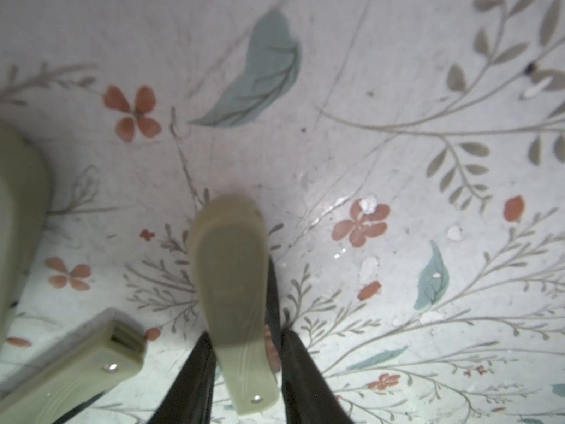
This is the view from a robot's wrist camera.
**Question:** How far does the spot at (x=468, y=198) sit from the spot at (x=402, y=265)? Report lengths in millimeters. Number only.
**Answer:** 26

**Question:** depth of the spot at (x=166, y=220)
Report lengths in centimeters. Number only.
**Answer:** 6.2

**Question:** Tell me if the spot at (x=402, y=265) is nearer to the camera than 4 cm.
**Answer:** no

